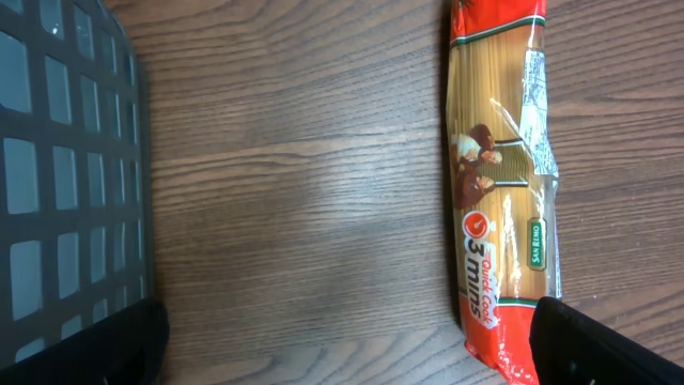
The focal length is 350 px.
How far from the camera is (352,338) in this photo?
0.888 ft

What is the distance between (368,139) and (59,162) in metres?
0.19

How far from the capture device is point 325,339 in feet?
0.88

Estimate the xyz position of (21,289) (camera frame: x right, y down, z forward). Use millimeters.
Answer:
(-115, 34, 123)

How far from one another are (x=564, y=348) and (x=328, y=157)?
0.21 m

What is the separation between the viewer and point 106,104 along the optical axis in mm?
189

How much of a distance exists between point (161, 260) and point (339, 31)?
221 millimetres

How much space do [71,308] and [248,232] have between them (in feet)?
0.41

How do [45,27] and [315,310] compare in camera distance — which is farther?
[315,310]

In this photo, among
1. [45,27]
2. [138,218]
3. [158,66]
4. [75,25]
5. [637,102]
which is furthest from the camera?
[637,102]

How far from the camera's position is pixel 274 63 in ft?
0.87

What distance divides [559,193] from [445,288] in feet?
0.40

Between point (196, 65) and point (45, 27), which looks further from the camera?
point (196, 65)

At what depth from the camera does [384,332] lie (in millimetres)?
272

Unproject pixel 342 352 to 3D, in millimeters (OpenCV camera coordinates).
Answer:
(-1, 124, 270)

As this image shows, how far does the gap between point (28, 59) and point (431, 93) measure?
0.776 ft

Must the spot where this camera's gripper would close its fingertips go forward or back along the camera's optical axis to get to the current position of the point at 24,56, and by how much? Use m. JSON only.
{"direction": "forward", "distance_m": 0.032}

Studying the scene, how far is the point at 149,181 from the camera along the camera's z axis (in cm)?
25.5

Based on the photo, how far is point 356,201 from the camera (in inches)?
10.60

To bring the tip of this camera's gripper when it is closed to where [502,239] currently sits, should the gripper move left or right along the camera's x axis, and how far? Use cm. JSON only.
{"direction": "right", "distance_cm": 10.4}

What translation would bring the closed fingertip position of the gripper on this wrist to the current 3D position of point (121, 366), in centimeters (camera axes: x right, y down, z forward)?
(-4.2, 0.0, -2.9)

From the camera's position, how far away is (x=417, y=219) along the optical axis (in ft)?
0.89

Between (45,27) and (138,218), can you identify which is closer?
(45,27)

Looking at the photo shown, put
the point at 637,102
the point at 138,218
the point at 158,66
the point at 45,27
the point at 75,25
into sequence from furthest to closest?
the point at 637,102
the point at 158,66
the point at 138,218
the point at 75,25
the point at 45,27

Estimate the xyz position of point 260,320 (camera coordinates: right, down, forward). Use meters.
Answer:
(-0.065, 0.097, 0.266)

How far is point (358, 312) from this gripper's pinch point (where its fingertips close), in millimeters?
186

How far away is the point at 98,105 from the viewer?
0.589 feet
